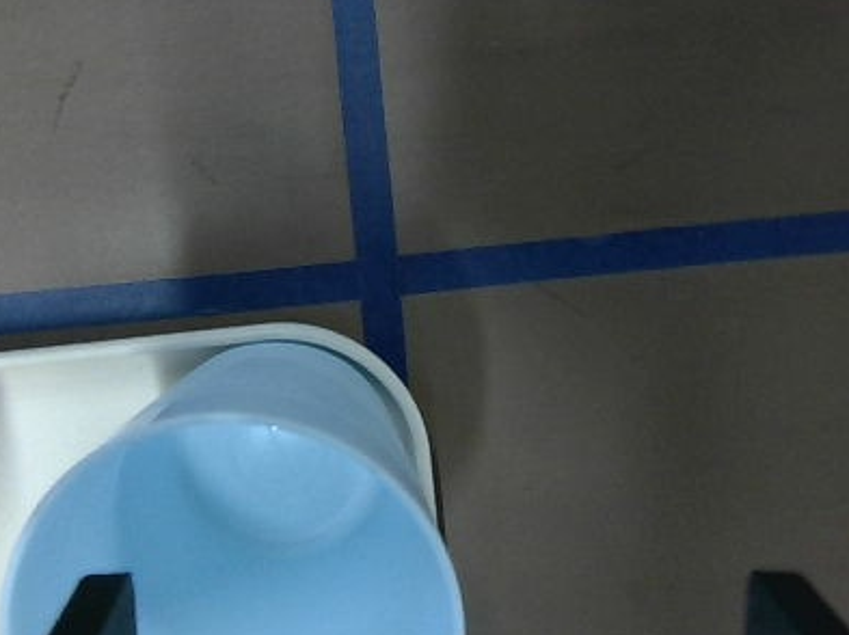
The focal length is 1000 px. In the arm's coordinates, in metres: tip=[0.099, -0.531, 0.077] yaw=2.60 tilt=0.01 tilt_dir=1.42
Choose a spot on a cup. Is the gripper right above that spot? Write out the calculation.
Cup: at (260, 506)
Where the gripper would land: (444, 557)
Error right in the picture: about -0.041 m
Error up in the picture: about -0.020 m, after correcting for the viewing angle (in raw pixels, the point is above the landing spot)
Picture right, in the arm's axes = (cos(yaw), sin(yaw)) = (cos(2.60), sin(2.60)) = (-0.857, 0.516)
Picture up, in the arm's axes = (-sin(yaw), cos(yaw)) = (-0.516, -0.857)
Move = error right * picture right + error up * picture up = -0.041 * (-0.857, 0.516) + (-0.020) * (-0.516, -0.857) = (0.045, -0.004) m
New position = tip + move = (0.099, -0.531) + (0.045, -0.004) = (0.144, -0.535) m
Length of the move = sqrt(0.045^2 + (-0.004)^2) = 0.045 m
Lined up (within 0.02 m)? 0.045 >= 0.02, so no
